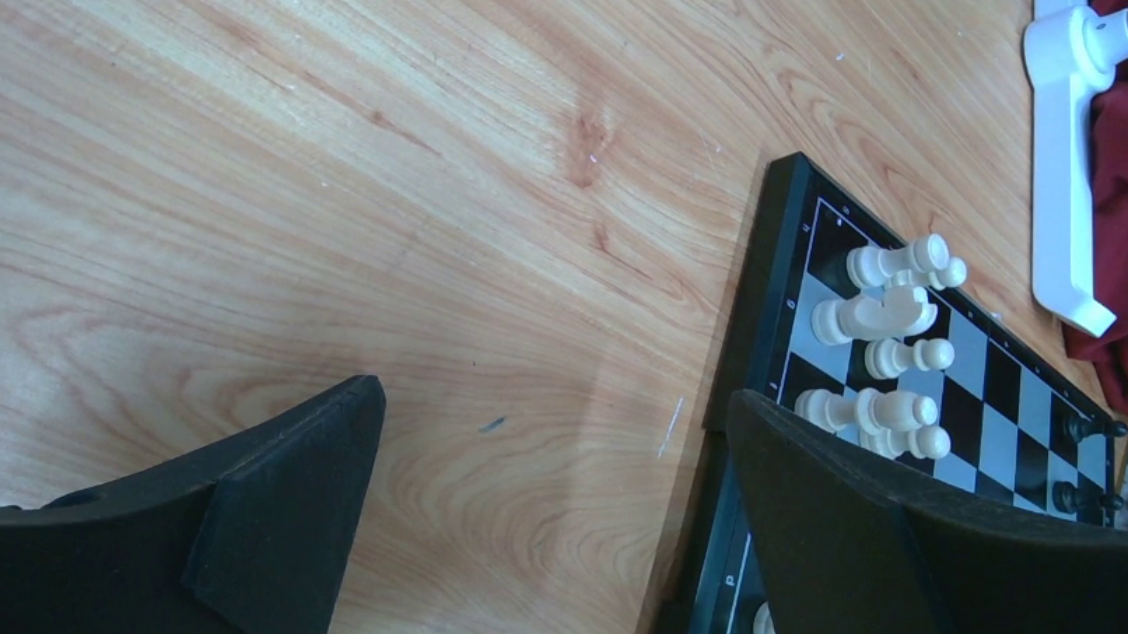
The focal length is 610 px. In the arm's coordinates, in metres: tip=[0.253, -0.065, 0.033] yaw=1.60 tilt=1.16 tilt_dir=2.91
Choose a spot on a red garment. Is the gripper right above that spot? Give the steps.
Red garment: at (1110, 351)
Going straight down, the gripper lands at: (505, 405)
Error right in the image ≈ 0.401 m
Error up in the image ≈ 0.052 m
Image right, in the arm's axes = (cos(yaw), sin(yaw)) = (cos(1.60), sin(1.60)) = (-0.029, 1.000)
Image up, in the arm's axes = (-sin(yaw), cos(yaw)) = (-1.000, -0.029)
Move = error right × image right + error up × image up = 0.401 × (-0.029, 1.000) + 0.052 × (-1.000, -0.029) = (-0.064, 0.399) m
Target = tip + move = (0.253, -0.065) + (-0.064, 0.399) = (0.189, 0.334) m
Length of the move = √((-0.064)² + 0.399²) = 0.404 m
Lined up (within 0.02 m)? 0.404 ≥ 0.02, so no
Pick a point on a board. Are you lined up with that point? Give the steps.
Board: at (1008, 400)
Going straight down, the gripper lands at: (505, 405)
Error right in the image ≈ 0.254 m
Error up in the image ≈ 0.014 m
Image right, in the arm's axes = (cos(yaw), sin(yaw)) = (cos(1.60), sin(1.60)) = (-0.029, 1.000)
Image up, in the arm's axes = (-sin(yaw), cos(yaw)) = (-1.000, -0.029)
Move = error right × image right + error up × image up = 0.254 × (-0.029, 1.000) + 0.014 × (-1.000, -0.029) = (-0.021, 0.254) m
Target = tip + move = (0.253, -0.065) + (-0.021, 0.254) = (0.232, 0.189) m
Length of the move = √((-0.021)² + 0.254²) = 0.255 m
Lined up (within 0.02 m)? 0.255 ≥ 0.02, so no
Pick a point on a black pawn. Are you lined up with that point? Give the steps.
Black pawn: at (1074, 498)
Going straight down, the gripper lands at: (505, 405)
Error right in the image ≈ 0.311 m
Error up in the image ≈ -0.032 m
Image right, in the arm's axes = (cos(yaw), sin(yaw)) = (cos(1.60), sin(1.60)) = (-0.029, 1.000)
Image up, in the arm's axes = (-sin(yaw), cos(yaw)) = (-1.000, -0.029)
Move = error right × image right + error up × image up = 0.311 × (-0.029, 1.000) + (-0.032) × (-1.000, -0.029) = (0.023, 0.312) m
Target = tip + move = (0.253, -0.065) + (0.023, 0.312) = (0.276, 0.247) m
Length of the move = √(0.023² + 0.312²) = 0.313 m
Lined up (within 0.02 m)? 0.313 ≥ 0.02, so no
